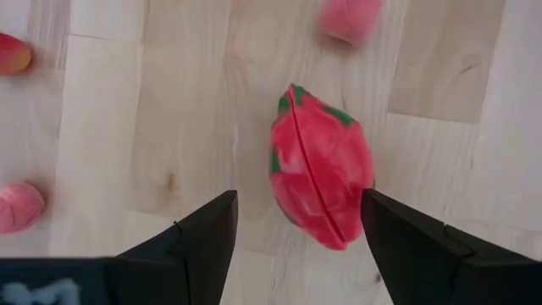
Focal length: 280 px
From where the picture was taken, the spot at (417, 251) is about 2.7 inches away.
A string stretched from the spot at (188, 285) to the spot at (172, 189) would measure 4.3 inches.
In terms of distance to the camera, between the spot at (188, 285) and the spot at (98, 169) the larger belongs to the spot at (98, 169).
Along the camera's viewing axis, the spot at (299, 146) is 4.3 inches out.
